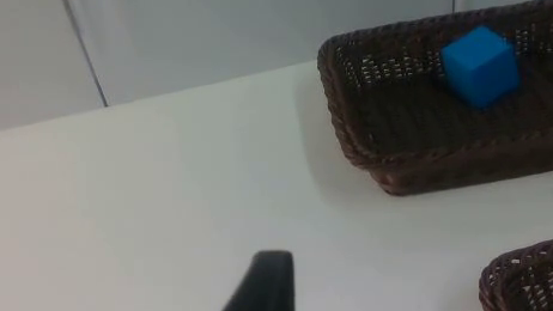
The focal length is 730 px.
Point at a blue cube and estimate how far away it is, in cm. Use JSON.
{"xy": [480, 61], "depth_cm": 68.3}
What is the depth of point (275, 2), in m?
0.76
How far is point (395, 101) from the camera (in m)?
0.73
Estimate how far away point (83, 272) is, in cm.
62.8
